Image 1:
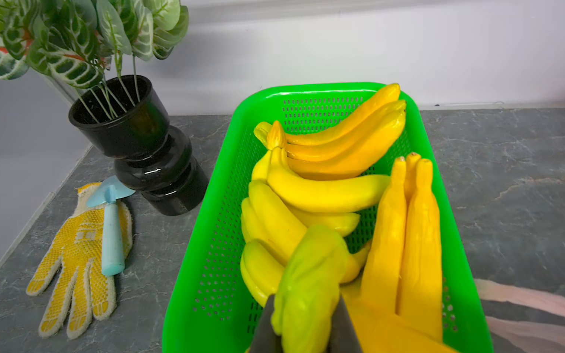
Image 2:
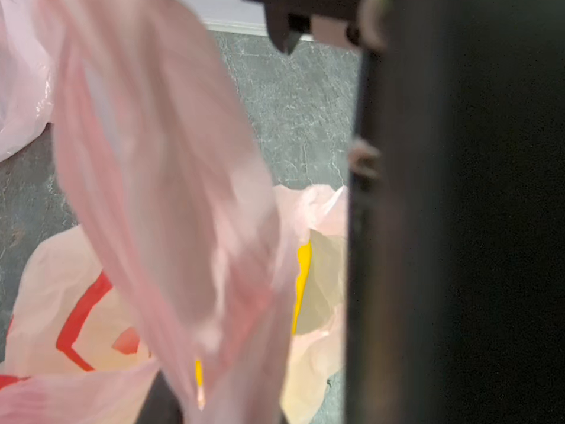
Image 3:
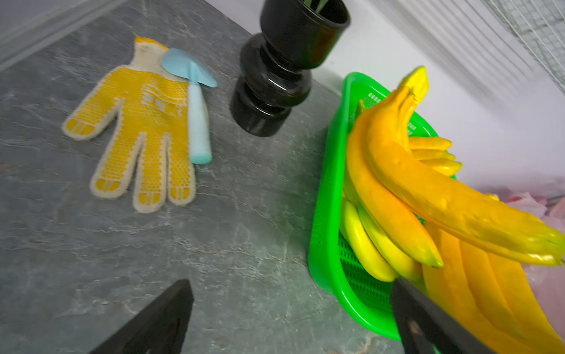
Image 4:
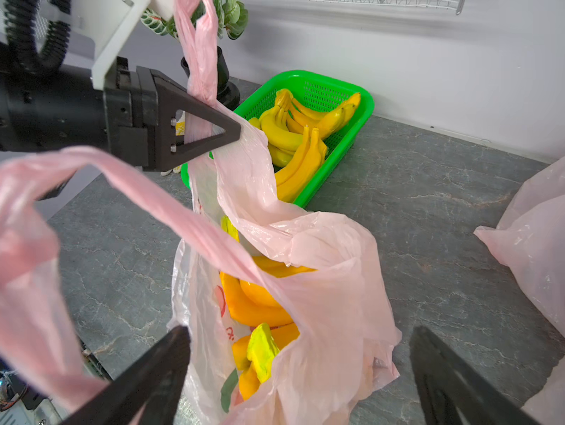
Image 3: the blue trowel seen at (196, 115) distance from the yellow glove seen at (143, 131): 6.2 cm
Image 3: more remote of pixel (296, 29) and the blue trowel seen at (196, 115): The blue trowel seen at (196, 115)
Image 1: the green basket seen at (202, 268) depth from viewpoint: 26.4 cm
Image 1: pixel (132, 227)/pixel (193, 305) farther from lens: Pixel (132, 227)
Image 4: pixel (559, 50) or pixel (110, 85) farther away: Pixel (559, 50)
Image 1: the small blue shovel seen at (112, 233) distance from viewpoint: 37.6 cm
